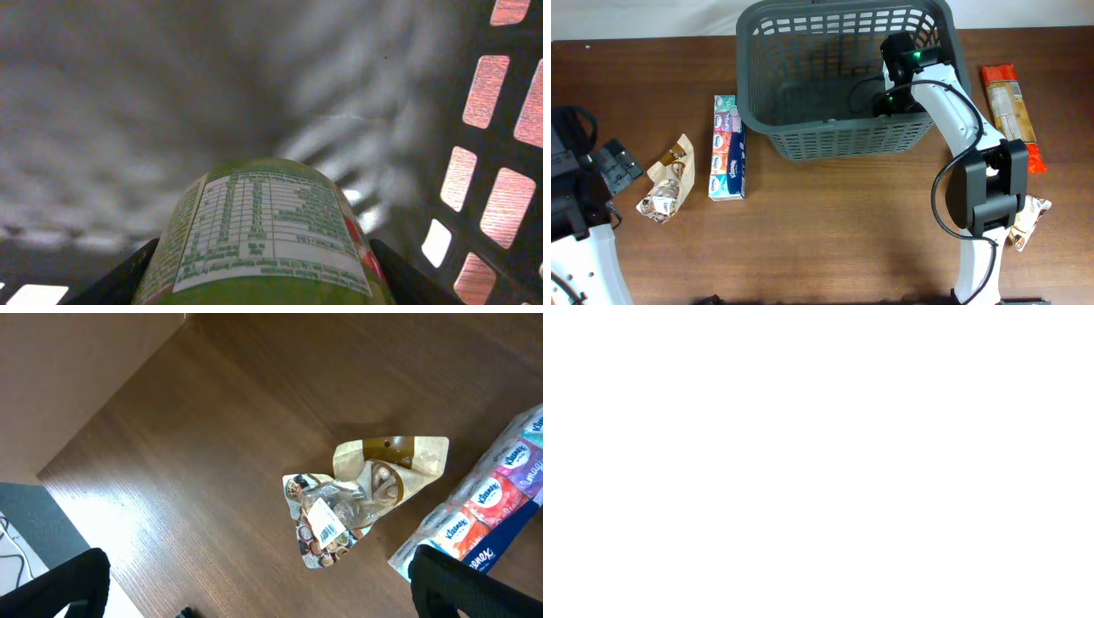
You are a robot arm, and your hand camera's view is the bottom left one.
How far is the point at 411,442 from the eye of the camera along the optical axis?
13.89 inches

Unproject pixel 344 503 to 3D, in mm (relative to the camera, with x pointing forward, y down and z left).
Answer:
(338, 47, -88)

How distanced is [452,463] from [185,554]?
0.407 metres

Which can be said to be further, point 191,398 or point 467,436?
point 191,398

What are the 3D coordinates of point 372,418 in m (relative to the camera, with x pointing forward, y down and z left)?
(0.410, -0.071, -0.149)

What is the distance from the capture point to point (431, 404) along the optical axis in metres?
0.401

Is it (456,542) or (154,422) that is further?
(154,422)

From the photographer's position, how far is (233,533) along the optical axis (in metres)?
0.410

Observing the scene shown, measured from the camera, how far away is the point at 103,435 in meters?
0.476

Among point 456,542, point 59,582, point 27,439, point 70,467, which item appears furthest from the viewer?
point 70,467

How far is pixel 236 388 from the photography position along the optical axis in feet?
1.488

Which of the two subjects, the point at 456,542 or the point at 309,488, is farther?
the point at 309,488

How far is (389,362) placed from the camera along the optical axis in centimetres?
42.3

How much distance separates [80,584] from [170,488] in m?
0.373

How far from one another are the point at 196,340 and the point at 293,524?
35.7 cm

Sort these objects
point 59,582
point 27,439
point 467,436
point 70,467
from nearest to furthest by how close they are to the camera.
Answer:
point 59,582 → point 467,436 → point 27,439 → point 70,467

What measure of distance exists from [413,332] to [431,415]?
13.7 centimetres

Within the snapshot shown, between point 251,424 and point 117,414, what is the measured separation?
0.798ft

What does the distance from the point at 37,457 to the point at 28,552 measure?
29.12 inches

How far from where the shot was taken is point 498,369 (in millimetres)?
396

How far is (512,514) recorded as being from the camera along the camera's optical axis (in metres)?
0.307

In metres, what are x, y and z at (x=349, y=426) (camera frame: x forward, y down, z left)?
(0.413, -0.060, -0.116)

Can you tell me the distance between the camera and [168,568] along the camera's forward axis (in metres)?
0.415
